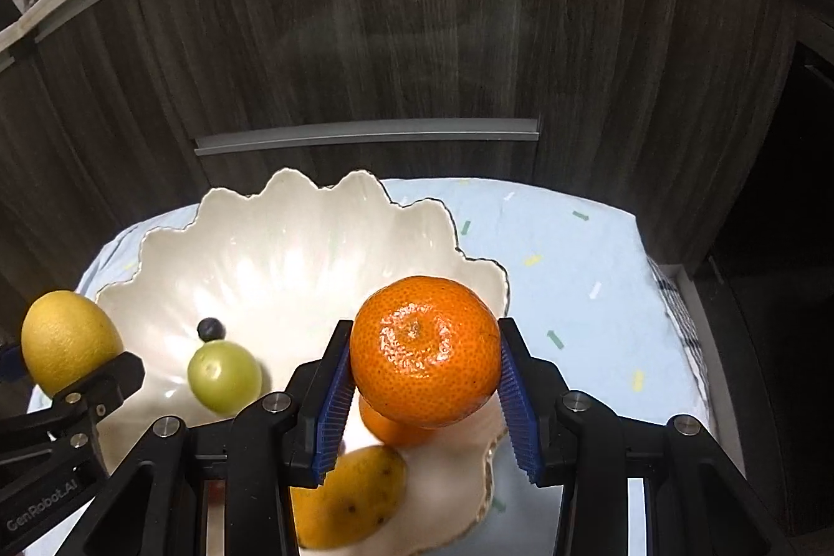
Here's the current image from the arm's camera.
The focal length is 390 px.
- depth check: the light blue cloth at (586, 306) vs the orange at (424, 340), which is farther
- The light blue cloth
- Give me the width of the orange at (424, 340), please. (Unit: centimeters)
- 4.0 centimeters
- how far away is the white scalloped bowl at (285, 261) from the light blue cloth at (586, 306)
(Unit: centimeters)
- 22.2 centimeters
